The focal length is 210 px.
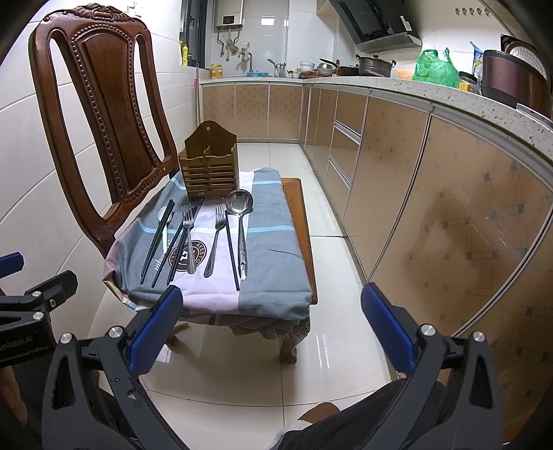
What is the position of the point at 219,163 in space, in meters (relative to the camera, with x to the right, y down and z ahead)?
(-0.129, -0.148, 0.489)

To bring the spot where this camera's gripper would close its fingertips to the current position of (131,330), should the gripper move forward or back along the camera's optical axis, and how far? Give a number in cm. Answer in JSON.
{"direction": "back", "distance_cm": 6.6}

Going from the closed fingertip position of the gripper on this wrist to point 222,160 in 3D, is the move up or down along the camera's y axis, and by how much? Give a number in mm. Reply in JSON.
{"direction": "up", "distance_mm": 192}

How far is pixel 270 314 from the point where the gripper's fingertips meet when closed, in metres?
0.204

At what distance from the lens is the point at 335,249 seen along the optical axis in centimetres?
103.4

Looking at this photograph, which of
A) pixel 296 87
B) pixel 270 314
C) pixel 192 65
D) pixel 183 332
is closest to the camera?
pixel 270 314

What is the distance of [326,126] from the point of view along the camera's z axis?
4.318 ft

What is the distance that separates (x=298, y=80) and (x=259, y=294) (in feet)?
7.730

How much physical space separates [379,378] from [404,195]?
621mm

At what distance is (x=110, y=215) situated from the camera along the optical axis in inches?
13.22

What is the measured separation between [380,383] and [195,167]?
0.881 meters

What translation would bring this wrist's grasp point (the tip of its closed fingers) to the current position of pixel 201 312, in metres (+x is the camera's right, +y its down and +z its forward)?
(-0.118, 0.106, 0.185)

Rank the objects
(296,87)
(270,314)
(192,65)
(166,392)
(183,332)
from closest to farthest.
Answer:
1. (270,314)
2. (166,392)
3. (183,332)
4. (192,65)
5. (296,87)

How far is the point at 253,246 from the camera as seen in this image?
1.334 feet

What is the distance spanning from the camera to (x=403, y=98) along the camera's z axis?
0.487m

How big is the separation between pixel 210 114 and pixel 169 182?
2028mm

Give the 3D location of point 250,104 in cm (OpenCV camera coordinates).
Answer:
(-25.9, -137.2, 212.4)

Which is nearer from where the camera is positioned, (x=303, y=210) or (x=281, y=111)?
(x=303, y=210)

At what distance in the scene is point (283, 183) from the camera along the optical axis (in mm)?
632

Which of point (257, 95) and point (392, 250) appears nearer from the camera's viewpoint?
point (392, 250)

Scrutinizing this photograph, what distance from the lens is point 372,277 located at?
765 millimetres

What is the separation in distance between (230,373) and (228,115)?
2.433 m

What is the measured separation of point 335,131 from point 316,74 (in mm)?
1248

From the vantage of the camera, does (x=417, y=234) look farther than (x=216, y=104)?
No

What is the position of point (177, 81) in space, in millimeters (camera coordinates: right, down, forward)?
(-792, -1186, 1324)

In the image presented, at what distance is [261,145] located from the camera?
2338mm

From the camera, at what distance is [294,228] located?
0.451 meters
